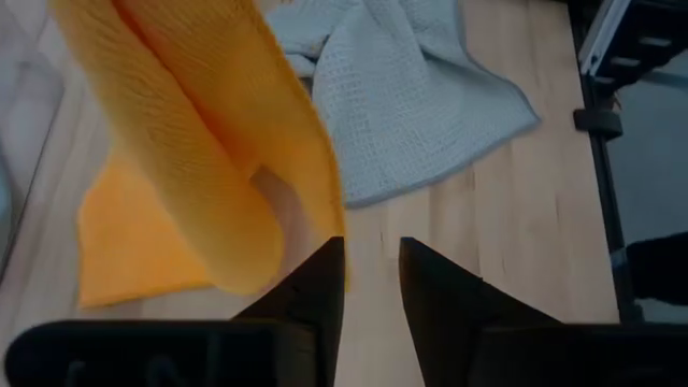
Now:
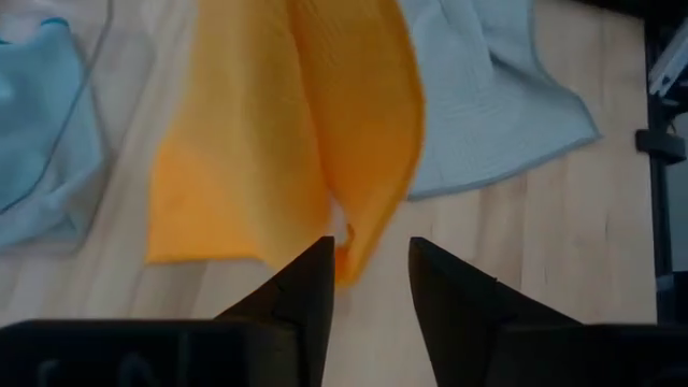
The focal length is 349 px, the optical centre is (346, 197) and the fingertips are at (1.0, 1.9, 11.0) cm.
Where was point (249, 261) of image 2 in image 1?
[198, 289]
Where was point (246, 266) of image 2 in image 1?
[196, 294]
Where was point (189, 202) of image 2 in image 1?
[120, 236]
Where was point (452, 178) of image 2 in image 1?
[398, 180]
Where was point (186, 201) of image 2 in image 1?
[116, 235]
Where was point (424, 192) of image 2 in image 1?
[369, 199]
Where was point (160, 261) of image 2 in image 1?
[96, 304]
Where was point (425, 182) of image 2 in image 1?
[369, 188]
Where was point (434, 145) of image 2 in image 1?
[376, 148]
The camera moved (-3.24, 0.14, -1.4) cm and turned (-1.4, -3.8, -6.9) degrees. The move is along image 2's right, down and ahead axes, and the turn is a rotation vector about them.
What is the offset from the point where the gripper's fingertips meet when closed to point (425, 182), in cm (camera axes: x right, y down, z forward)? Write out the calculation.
In image 1: (369, 188)
Lens distortion: small
Without the rotation = (369, 188) rotated by (1.4, 3.8, 6.9) degrees = (394, 184)
Shift in x = 394 - 425 = -31 px
Pixels from centre = 394 - 346 = 48 px
Depth = (focal length * move right - pixels from centre * move ahead) / shift = (349 * (-3.24) - 48 * (-1.4)) / (-31) = (-1130.76 - (-67.2)) / (-31) = -1063.56 / (-31) = 34.3 cm
Right of the camera = (x - centre x) * depth / focal length = (425 - 346) * 34.3 / 349 = 7.8 cm
Down from the camera = (y - centre y) * depth / focal length = (182 - 197) * 34.3 / 349 = -1.5 cm
Offset = (right, down, depth) - fingertips = (7.8, -1.5, 34.3) - (1.0, 1.9, 11.0) = (6.8, -3.4, 23.3) cm
Between the fingers? no
